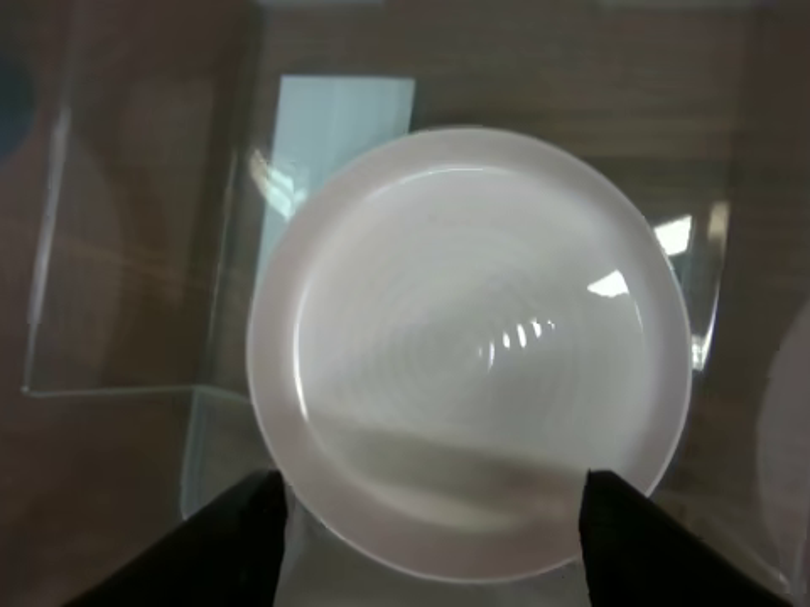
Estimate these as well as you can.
In image terms, the vertical direction the white plate at column 471, row 344 must move to reach the label is up.
Taking the white plate at column 471, row 344 as reference, the label appears on the left side in the photo.
